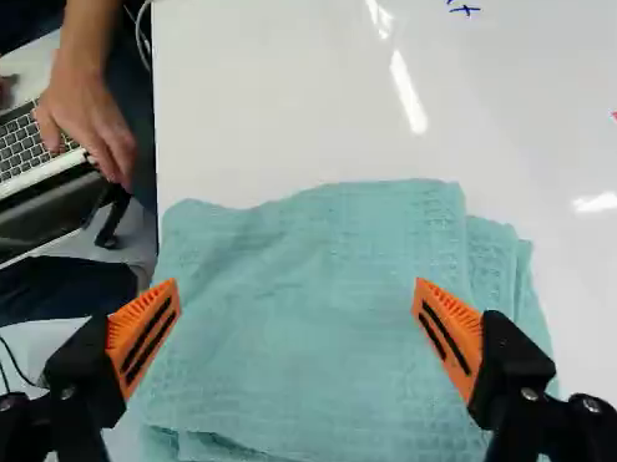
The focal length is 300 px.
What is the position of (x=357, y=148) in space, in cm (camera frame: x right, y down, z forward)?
(3.9, -6.6, 24.0)

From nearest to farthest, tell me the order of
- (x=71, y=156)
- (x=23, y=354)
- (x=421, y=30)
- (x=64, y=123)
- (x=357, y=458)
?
(x=357, y=458) < (x=421, y=30) < (x=64, y=123) < (x=71, y=156) < (x=23, y=354)

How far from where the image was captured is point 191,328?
19.9 cm

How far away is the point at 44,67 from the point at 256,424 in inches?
23.16

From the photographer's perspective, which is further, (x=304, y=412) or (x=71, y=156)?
(x=71, y=156)

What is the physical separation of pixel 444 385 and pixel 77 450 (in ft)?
0.578

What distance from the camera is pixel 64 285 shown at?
0.605 metres

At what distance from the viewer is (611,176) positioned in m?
0.224

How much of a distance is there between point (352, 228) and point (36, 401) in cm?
18.4

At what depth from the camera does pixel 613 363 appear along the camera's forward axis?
183 millimetres

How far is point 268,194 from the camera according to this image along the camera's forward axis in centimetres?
23.0

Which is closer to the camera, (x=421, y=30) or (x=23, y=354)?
(x=421, y=30)

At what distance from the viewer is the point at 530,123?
0.788 feet

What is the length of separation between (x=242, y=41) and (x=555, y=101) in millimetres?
279

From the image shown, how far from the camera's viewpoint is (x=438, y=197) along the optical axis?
214 millimetres

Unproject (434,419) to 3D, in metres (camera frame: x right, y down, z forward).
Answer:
(0.070, 0.105, 0.173)

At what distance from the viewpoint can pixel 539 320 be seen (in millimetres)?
191
